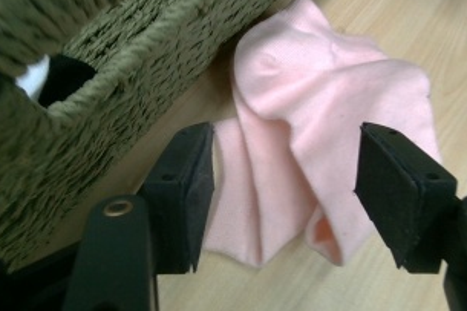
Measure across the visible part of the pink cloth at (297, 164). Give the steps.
True size ≈ 14.8 cm
Edges: (237, 259), (374, 45)
Size in pixels = √((374 − 237)² + (259 − 45)²) = 254 px
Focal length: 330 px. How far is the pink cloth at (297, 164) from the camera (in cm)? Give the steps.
Distance from the camera = focal length × true size / size in pixels = 330 × 14.8 / 254 = 19.2 cm
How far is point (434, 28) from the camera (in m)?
0.234
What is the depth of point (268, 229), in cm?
17.1
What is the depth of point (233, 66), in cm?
17.7
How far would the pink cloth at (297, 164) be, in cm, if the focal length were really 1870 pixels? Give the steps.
Distance from the camera = focal length × true size / size in pixels = 1870 × 14.8 / 254 = 109.0 cm
